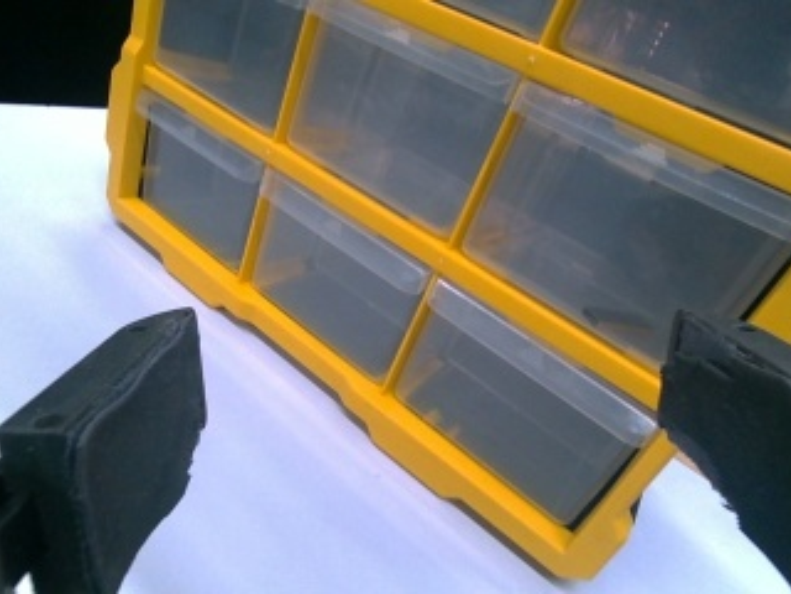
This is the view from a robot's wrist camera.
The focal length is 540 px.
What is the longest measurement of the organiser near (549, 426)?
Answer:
11.0 centimetres
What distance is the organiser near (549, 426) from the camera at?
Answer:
25.1 centimetres
